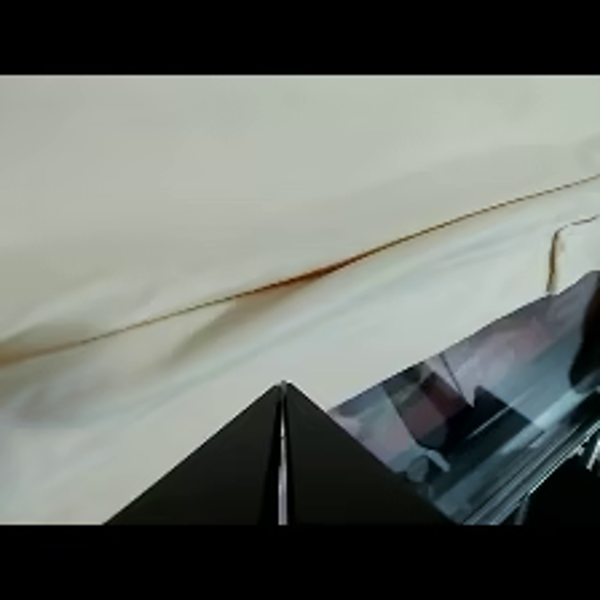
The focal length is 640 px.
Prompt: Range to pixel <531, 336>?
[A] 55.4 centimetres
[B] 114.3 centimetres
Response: A

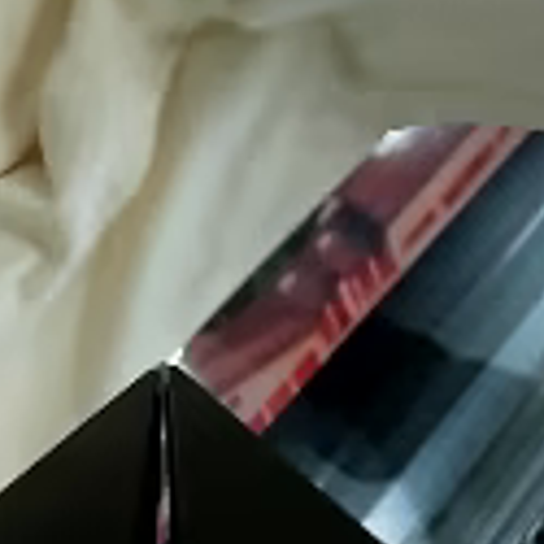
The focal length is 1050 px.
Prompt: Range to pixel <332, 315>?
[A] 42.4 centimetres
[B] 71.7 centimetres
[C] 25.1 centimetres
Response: A

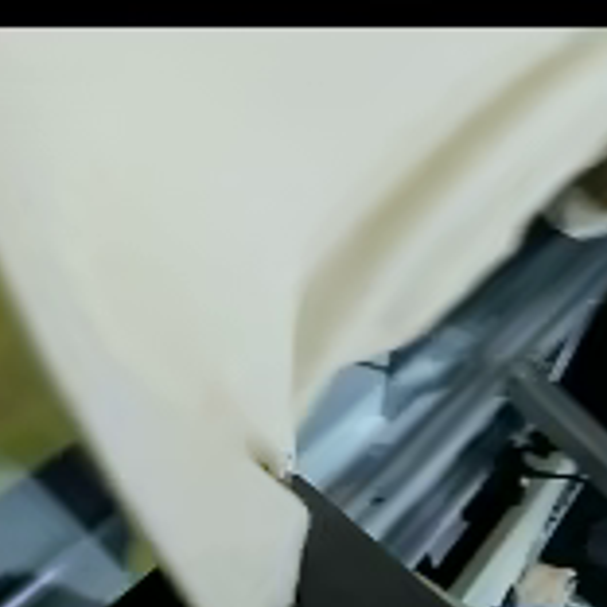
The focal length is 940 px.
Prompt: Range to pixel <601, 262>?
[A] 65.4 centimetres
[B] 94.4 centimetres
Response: A

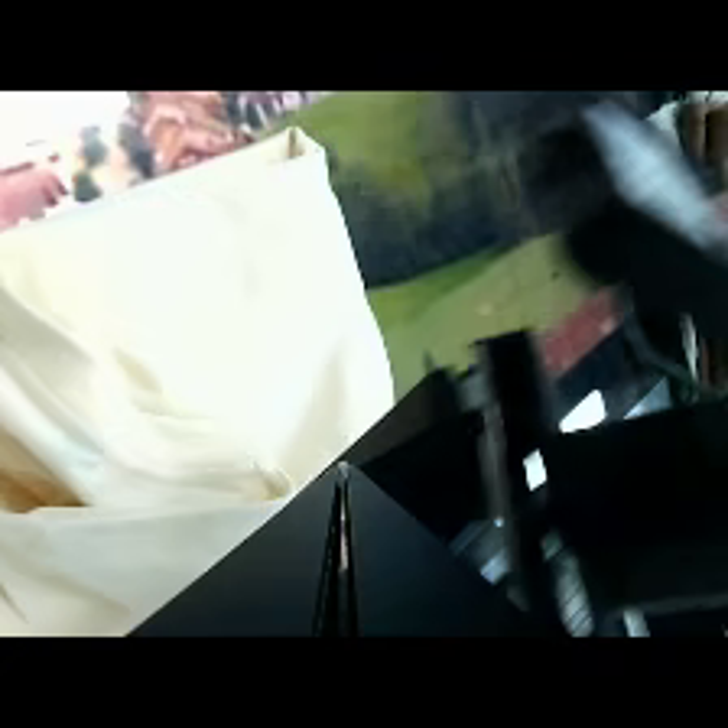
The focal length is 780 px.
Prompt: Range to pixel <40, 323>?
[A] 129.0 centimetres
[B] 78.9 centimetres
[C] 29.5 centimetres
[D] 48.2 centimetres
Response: C

